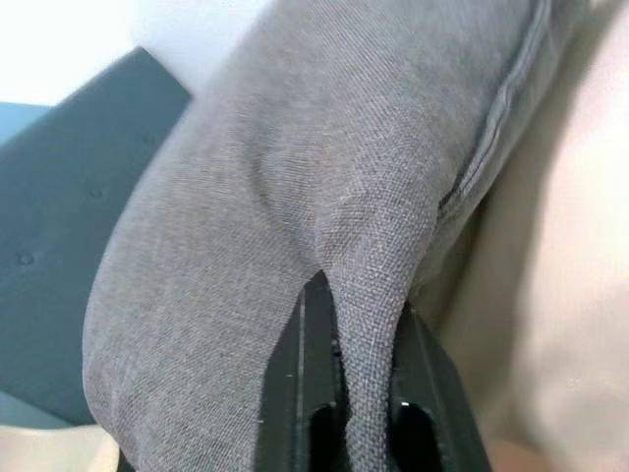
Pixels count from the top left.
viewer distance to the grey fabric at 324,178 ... 11 cm
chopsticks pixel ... not in frame
